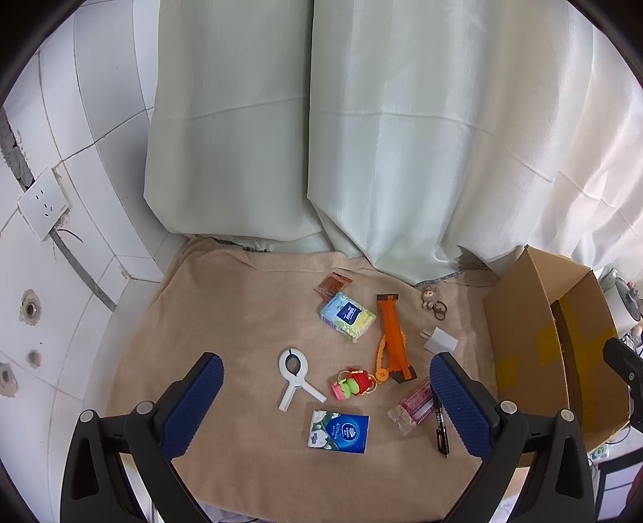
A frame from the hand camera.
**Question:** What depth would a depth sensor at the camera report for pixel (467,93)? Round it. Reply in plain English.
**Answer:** That's 21cm.

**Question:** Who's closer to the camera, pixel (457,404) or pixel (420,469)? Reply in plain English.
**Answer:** It's pixel (457,404).

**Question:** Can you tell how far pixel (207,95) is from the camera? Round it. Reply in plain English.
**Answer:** I'd estimate 21cm.

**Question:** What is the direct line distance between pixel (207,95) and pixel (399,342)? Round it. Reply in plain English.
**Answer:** The distance is about 42cm.

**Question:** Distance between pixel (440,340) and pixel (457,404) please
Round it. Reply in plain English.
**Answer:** About 30cm apart.

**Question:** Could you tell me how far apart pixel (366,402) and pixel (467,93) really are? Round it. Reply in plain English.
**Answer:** approx 45cm

